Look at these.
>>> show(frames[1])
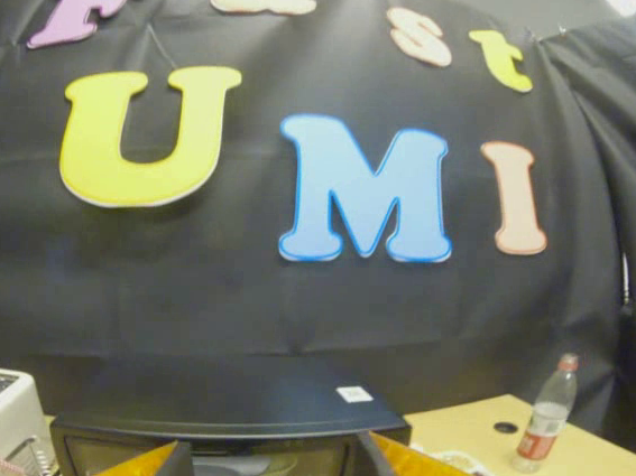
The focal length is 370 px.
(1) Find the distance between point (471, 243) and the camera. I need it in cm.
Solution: 78.7 centimetres or so.
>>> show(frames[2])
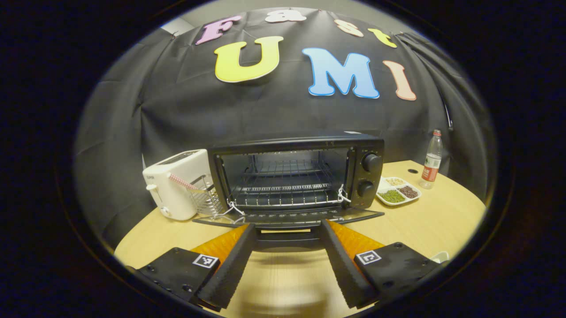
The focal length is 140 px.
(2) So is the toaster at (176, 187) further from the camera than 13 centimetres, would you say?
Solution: Yes.
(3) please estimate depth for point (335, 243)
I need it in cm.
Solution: I'd estimate 9.2 centimetres.
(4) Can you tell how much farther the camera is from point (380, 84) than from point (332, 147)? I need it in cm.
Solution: I'd say 25.8 centimetres.
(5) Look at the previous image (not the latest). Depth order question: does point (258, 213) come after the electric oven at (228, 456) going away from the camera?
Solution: Yes.
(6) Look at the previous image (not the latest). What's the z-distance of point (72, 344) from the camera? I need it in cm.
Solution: Estimated at 54.0 centimetres.
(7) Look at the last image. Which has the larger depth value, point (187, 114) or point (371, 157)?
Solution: Point (187, 114) is further away.
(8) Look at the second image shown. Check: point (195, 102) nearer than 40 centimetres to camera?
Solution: No.
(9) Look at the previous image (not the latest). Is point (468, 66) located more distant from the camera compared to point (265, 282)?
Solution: Yes.
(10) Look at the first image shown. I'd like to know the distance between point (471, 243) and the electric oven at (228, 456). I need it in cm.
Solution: It's about 72.4 centimetres.
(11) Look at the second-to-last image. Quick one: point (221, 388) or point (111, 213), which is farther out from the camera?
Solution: Point (111, 213), by depth.
